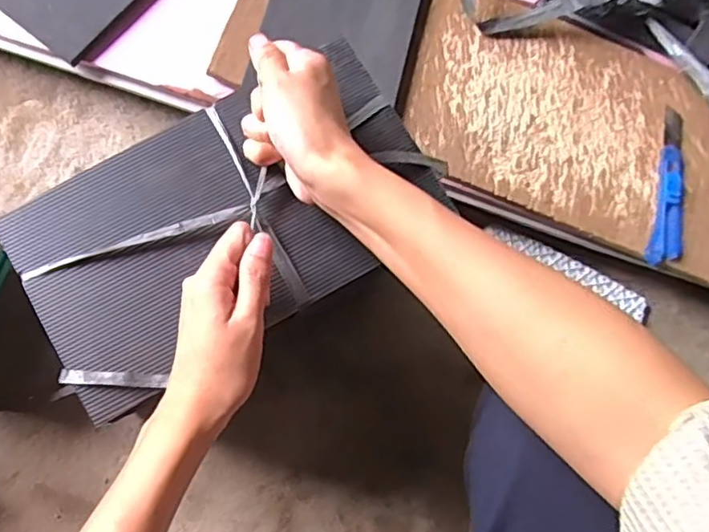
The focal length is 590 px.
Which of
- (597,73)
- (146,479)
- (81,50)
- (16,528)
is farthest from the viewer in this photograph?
(597,73)

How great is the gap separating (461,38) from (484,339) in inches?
18.47

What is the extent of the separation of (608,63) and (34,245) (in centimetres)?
63.6

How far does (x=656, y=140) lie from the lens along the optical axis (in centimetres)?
72.8

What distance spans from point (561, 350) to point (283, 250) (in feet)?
0.592

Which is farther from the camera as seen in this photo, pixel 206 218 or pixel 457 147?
pixel 457 147

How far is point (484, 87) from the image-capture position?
27.21 inches

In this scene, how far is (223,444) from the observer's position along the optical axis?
1.947ft

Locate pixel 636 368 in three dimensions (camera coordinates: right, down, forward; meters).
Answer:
(0.119, 0.047, 0.291)

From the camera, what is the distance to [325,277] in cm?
40.8

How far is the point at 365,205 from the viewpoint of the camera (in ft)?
1.133

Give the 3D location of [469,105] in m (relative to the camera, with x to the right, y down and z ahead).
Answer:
(0.110, -0.163, 0.682)

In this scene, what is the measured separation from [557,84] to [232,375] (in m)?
0.548

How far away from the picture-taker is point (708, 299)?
76.9 centimetres

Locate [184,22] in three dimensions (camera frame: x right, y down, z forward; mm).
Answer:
(-182, -253, 625)

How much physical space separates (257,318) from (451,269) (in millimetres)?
103

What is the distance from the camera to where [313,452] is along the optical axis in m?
0.620

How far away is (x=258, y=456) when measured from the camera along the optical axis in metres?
0.602

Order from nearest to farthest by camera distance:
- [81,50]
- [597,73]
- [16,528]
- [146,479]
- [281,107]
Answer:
[146,479]
[281,107]
[16,528]
[81,50]
[597,73]

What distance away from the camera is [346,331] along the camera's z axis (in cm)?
62.1

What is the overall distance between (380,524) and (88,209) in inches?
17.37

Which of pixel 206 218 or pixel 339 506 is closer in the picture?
pixel 206 218

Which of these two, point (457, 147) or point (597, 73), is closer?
point (457, 147)
